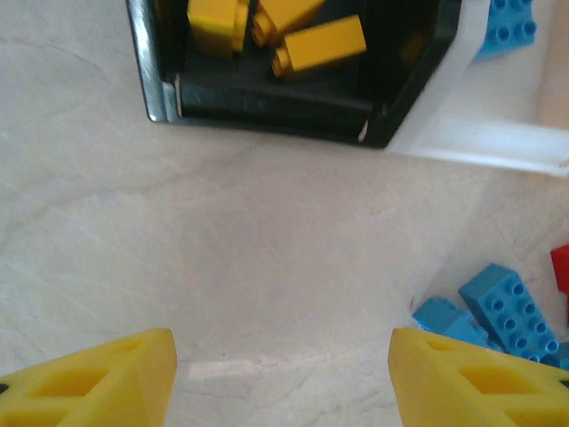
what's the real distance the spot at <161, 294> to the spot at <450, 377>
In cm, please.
17.4 centimeters
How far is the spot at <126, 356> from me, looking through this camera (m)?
0.074 meters
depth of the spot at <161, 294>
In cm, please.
20.5 centimeters
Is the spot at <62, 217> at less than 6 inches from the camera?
No
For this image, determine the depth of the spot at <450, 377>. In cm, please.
6.4 centimeters
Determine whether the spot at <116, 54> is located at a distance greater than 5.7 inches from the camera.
Yes
